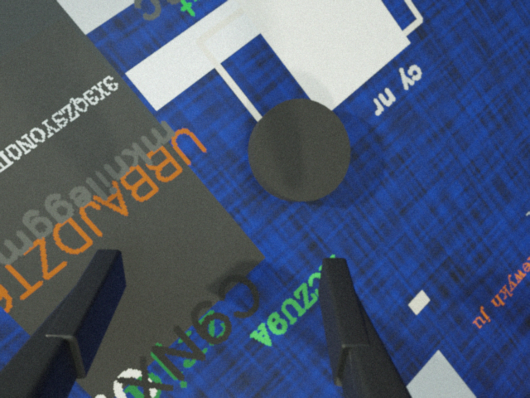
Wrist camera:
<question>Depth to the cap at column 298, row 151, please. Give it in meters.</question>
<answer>0.172</answer>
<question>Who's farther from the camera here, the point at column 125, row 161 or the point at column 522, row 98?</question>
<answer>point at column 522, row 98</answer>
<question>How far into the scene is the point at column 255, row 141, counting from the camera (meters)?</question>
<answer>0.167</answer>
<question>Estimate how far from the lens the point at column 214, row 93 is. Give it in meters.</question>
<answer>0.175</answer>
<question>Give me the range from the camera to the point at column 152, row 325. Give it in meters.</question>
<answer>0.165</answer>
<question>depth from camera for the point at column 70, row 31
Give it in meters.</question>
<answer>0.160</answer>
